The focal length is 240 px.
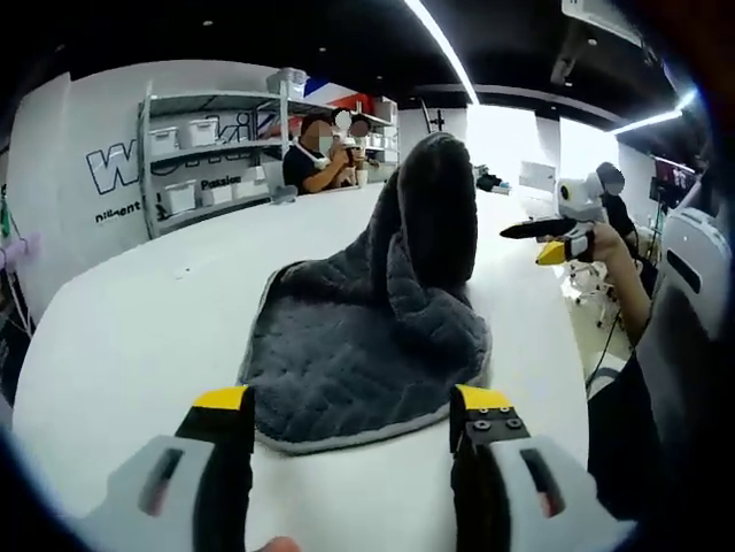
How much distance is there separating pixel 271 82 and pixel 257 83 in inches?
13.02

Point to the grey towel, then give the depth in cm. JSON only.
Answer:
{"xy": [374, 322], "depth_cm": 22.6}

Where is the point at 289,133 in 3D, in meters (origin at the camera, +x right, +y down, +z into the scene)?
(-1.013, -2.025, 2.870)

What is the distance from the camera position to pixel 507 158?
14.871 ft

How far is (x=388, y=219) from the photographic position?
0.734ft

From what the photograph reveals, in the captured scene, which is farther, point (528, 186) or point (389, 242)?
point (528, 186)

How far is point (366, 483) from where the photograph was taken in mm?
99

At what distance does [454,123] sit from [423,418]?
259.48 inches

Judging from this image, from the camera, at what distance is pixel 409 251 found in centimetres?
21.4

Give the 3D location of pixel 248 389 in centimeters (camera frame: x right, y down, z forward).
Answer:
(-5.4, 5.3, 9.8)

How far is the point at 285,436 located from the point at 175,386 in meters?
0.121

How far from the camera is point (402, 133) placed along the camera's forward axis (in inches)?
216.03

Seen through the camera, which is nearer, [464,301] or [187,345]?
[187,345]

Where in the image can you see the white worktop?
[138, 334]

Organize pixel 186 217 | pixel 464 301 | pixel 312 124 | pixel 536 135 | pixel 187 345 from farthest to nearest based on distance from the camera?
pixel 536 135 > pixel 186 217 > pixel 312 124 > pixel 464 301 > pixel 187 345

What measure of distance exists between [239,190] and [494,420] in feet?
8.314

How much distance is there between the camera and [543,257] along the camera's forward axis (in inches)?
9.38

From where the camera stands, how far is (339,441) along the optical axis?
0.124 m

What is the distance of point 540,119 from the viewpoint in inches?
142.51
